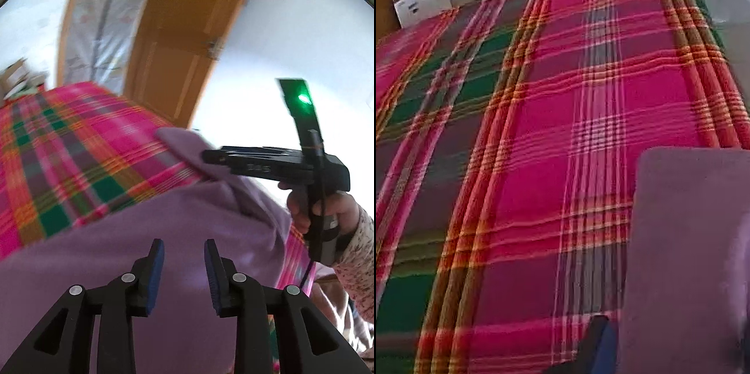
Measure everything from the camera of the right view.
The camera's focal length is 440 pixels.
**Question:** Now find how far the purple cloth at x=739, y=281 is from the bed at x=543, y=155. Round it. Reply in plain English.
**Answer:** Measured point to point, the bed at x=543, y=155 and the purple cloth at x=739, y=281 are 15 cm apart.

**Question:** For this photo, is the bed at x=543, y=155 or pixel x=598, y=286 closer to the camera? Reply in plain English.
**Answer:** Between the bed at x=543, y=155 and pixel x=598, y=286, the lens is nearest to pixel x=598, y=286.

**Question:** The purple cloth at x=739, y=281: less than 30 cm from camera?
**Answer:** Yes

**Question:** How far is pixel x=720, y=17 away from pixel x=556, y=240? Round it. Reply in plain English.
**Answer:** Taking depth into account, pixel x=720, y=17 and pixel x=556, y=240 are 177 cm apart.

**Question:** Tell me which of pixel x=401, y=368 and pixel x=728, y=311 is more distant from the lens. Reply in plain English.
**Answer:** Seen from the camera, of pixel x=401, y=368 and pixel x=728, y=311 the further one is pixel x=401, y=368.

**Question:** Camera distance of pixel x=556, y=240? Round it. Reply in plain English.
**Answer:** Relative to the camera, pixel x=556, y=240 sits at a depth of 21 cm.

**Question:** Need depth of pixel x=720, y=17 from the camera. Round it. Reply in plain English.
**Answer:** The camera is separated from pixel x=720, y=17 by 167 cm.

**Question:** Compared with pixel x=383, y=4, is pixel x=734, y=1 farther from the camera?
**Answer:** Yes

